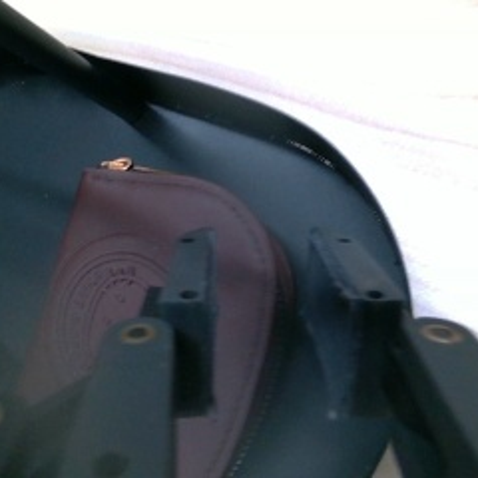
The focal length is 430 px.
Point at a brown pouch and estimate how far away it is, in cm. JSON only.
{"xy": [138, 210], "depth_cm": 14.3}
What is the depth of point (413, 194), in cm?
13.8
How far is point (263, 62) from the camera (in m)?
0.172
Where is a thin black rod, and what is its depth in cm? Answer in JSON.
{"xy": [50, 60], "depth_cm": 15.3}
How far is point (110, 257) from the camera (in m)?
0.143
